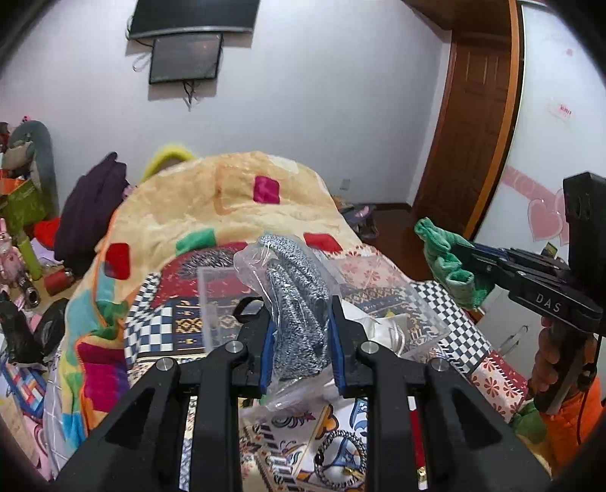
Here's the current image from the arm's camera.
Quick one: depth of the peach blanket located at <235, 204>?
around 62.2 cm

